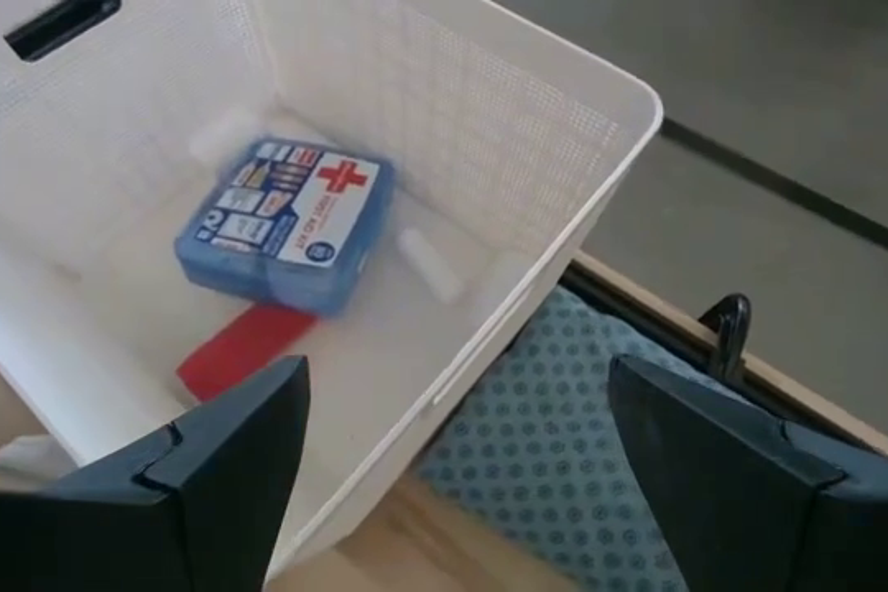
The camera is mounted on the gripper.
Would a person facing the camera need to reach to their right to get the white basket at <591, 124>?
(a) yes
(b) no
b
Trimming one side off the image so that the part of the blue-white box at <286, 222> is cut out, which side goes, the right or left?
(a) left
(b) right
a
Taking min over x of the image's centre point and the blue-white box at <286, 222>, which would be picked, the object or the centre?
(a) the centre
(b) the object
b
